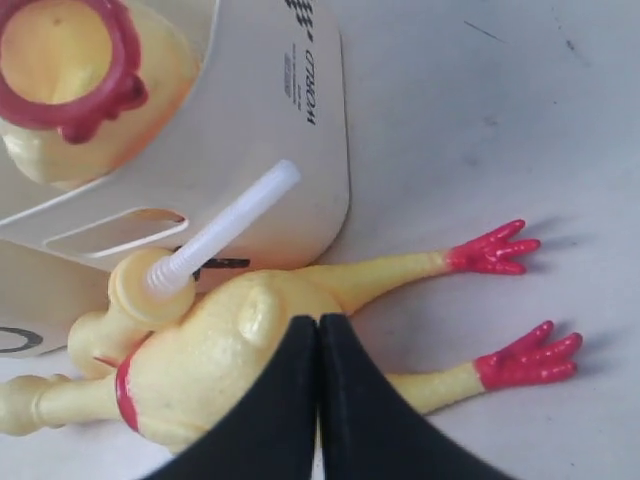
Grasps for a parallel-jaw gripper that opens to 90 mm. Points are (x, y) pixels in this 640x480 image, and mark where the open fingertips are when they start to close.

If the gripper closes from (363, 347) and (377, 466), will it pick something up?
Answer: No

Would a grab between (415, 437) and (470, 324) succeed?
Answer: Yes

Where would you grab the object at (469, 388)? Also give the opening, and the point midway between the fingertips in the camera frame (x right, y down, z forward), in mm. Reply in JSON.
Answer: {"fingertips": [[474, 335], [511, 419]], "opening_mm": 38, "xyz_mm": [78, 71, 224]}

